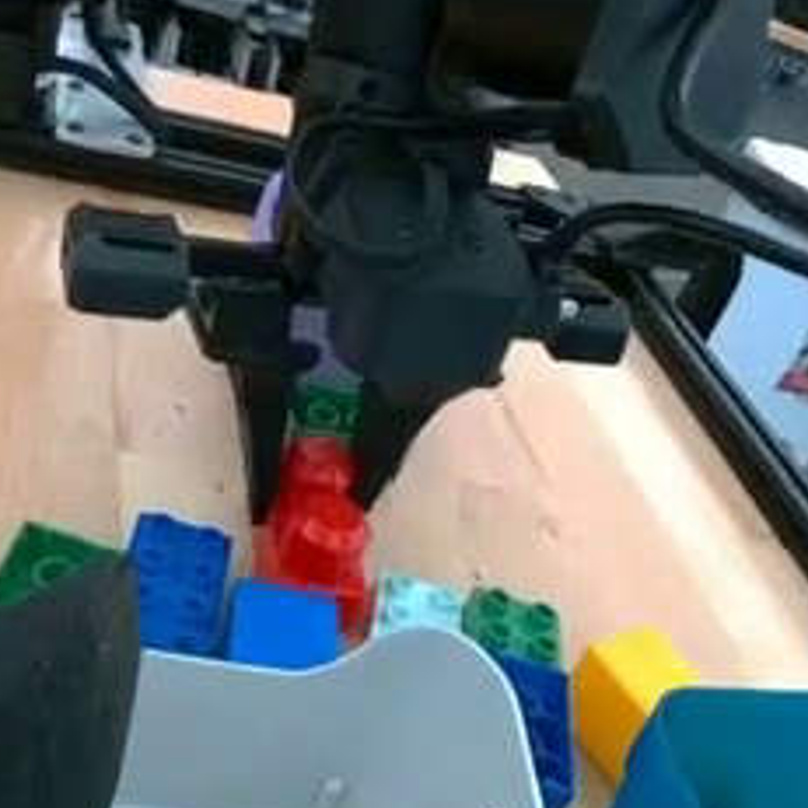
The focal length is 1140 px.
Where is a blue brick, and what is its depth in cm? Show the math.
Location: (281, 617)
Opposite edges: (233, 621), (337, 634)
Size in the image = sqrt((337 - 233)^2 + (634 - 621)^2) = 105 px
Real size: about 3.1 cm
Depth = focal length * real size / size in the image = 1140 * 3.1 / 105 = 33.7 cm
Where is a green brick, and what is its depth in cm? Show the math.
Location: (508, 624)
Opposite edges: (463, 611), (560, 639)
Size in the image = sqrt((560 - 463)^2 + (639 - 611)^2) = 101 px
Real size: about 3.3 cm
Depth = focal length * real size / size in the image = 1140 * 3.3 / 101 = 37.2 cm
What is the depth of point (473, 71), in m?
0.293
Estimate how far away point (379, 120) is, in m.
0.313
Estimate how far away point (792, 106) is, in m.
5.092
